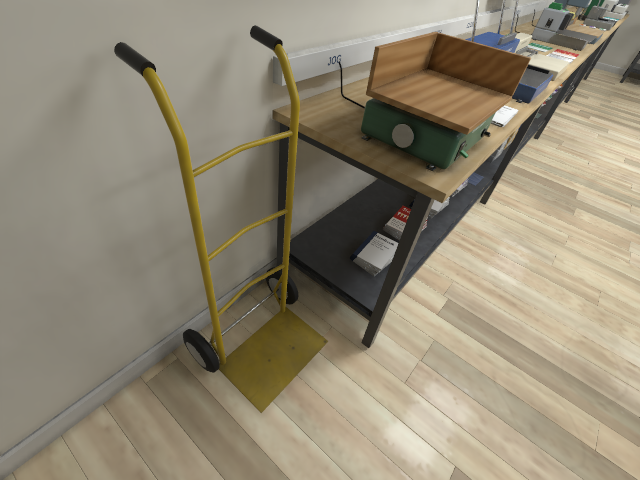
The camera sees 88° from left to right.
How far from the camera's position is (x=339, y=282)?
148.5cm

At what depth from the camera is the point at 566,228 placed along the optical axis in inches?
92.07

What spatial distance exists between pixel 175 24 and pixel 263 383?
1222mm

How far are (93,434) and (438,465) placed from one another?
122.4cm

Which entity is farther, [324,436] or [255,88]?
[324,436]

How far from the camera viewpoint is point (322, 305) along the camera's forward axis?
165.3cm

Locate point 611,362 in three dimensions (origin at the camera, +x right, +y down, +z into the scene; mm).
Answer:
(1390, 584, 1592)

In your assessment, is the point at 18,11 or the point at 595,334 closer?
the point at 18,11

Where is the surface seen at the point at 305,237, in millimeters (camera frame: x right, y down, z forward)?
(-73, -13, 1672)

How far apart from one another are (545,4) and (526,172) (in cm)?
175.2

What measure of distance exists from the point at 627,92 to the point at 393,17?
18.791 ft

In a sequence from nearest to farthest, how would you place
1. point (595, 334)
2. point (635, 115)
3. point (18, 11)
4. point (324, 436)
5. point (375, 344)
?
point (18, 11)
point (324, 436)
point (375, 344)
point (595, 334)
point (635, 115)

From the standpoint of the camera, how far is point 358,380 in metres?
1.40

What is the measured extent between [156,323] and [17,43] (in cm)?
94.3

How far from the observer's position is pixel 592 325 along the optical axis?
1.74m

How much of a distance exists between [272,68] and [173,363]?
3.888ft

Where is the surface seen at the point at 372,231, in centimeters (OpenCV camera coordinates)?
(27.7, -4.5, 175.9)

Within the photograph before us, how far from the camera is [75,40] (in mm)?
652

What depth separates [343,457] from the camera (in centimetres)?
119.1

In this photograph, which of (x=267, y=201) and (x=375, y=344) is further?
(x=375, y=344)

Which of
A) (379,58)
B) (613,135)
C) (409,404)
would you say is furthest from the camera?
(613,135)

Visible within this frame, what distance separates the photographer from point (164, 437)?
1178 millimetres

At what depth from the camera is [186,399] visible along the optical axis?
1.27 meters
